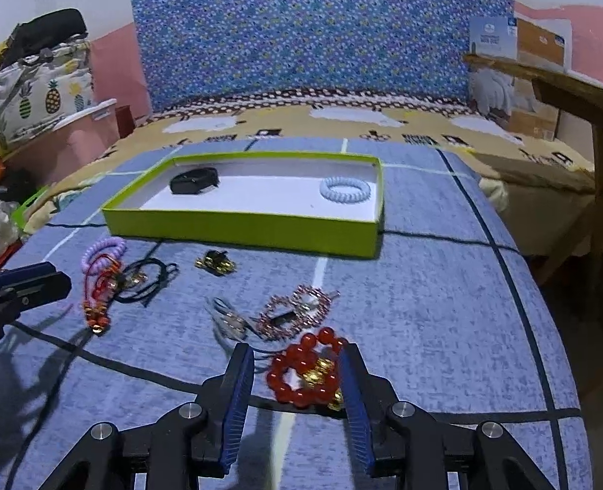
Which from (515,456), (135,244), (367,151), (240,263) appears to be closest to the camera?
(515,456)

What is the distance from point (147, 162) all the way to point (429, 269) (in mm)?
500

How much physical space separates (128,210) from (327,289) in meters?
0.206

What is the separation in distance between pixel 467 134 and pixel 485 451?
1035 millimetres

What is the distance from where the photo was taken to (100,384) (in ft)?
0.468

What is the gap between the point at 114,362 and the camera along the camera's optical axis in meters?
0.158

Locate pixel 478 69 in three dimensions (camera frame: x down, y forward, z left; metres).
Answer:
(-0.855, 1.073, -0.831)

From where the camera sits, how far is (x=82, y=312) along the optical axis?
195 millimetres

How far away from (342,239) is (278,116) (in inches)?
35.87

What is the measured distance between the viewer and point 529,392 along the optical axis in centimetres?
12.6

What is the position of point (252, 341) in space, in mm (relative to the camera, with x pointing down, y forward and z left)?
(58, 175, 30)

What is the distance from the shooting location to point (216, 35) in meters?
1.204

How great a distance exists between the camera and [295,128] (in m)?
0.848

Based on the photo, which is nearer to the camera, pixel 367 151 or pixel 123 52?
pixel 367 151

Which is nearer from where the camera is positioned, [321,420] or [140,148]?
[321,420]

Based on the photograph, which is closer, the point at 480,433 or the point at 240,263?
the point at 480,433

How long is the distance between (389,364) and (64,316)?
0.823 ft

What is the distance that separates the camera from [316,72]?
1313 mm

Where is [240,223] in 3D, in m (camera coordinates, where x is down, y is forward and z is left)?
(-0.018, 0.240, 0.048)

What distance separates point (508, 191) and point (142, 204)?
67.3 cm

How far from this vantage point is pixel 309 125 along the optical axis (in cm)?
88.3

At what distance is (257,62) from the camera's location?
1296 mm

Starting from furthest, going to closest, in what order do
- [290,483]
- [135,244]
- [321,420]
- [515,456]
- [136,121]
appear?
[136,121]
[135,244]
[321,420]
[290,483]
[515,456]
